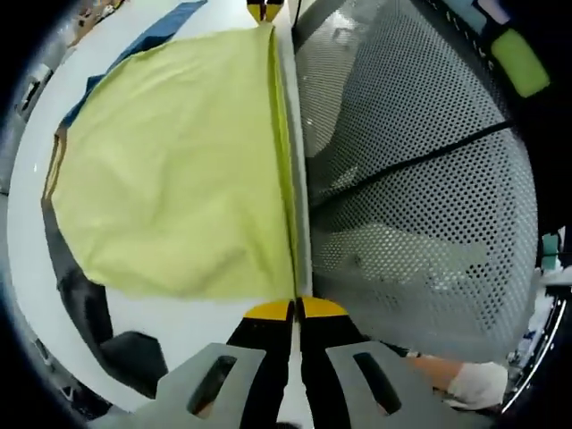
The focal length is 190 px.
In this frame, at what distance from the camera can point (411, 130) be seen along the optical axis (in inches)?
4.27

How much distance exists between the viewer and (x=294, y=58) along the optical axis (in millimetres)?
185

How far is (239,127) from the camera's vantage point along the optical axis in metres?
0.16

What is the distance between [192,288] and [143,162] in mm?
132

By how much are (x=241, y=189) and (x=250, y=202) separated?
1.3cm

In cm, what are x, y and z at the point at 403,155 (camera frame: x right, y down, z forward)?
(8.2, -4.3, 11.5)

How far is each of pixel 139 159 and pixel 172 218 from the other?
7.7 cm

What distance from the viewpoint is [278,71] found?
0.18 metres

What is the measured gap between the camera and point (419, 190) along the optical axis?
0.344ft

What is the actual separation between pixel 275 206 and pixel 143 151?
151 mm

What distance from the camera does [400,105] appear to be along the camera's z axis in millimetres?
112

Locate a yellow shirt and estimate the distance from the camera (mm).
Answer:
(170, 161), 148 mm

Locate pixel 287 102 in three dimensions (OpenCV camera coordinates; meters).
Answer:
(-0.003, -0.118, 0.176)

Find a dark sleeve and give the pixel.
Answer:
(89, 313)

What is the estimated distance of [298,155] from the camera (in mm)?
172

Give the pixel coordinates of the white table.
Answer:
(27, 259)

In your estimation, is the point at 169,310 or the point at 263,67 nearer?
the point at 169,310

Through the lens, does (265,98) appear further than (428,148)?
Yes

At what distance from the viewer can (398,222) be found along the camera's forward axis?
0.12 metres

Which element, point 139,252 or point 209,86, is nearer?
point 139,252
